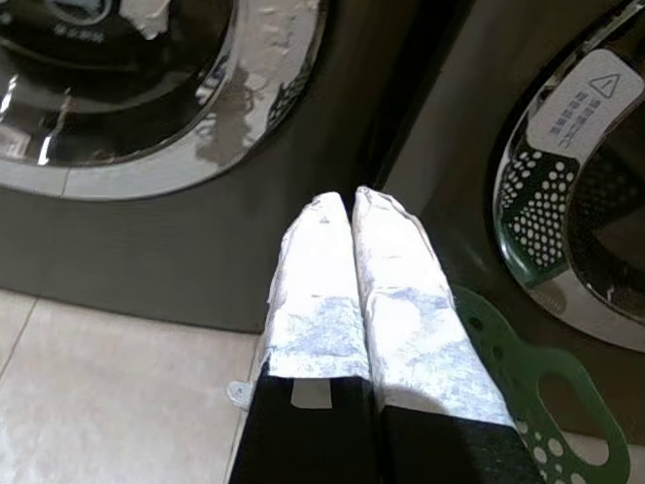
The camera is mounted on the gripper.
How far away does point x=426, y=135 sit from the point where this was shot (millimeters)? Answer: 589 mm.
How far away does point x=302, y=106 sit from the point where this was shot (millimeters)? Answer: 584 mm.
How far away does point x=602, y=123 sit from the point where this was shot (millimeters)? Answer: 509 mm.
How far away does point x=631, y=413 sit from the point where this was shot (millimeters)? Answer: 948 mm.
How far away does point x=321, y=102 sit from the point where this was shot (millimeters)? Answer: 581 mm.
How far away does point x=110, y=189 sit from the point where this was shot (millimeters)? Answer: 680 mm.
